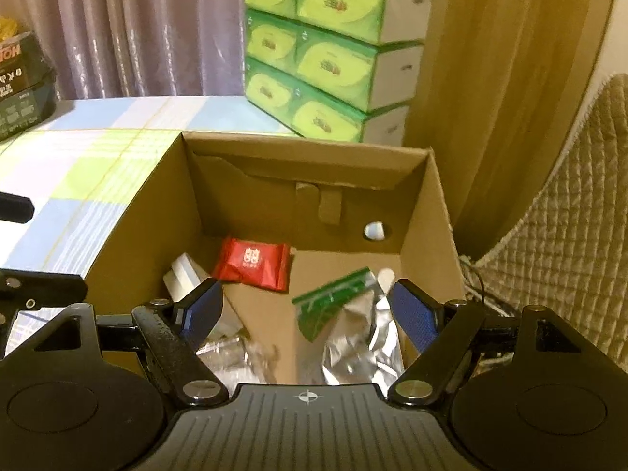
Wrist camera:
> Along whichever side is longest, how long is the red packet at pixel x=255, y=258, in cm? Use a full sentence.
The longest measurement of the red packet at pixel x=255, y=258 is around 6.8 cm.
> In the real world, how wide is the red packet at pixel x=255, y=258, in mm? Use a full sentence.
The width of the red packet at pixel x=255, y=258 is 41 mm.
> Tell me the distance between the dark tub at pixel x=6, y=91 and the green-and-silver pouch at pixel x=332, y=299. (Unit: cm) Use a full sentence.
The distance from the dark tub at pixel x=6, y=91 to the green-and-silver pouch at pixel x=332, y=299 is 64.4 cm.
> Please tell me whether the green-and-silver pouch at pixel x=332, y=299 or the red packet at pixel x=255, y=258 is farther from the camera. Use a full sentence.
Given the green-and-silver pouch at pixel x=332, y=299 and the red packet at pixel x=255, y=258, the farther one from the lens is the red packet.
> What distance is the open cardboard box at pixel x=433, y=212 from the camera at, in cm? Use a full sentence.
The range from the camera to the open cardboard box at pixel x=433, y=212 is 25.1 cm.
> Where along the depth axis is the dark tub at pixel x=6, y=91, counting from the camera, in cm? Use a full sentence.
The camera is separated from the dark tub at pixel x=6, y=91 by 45.8 cm.
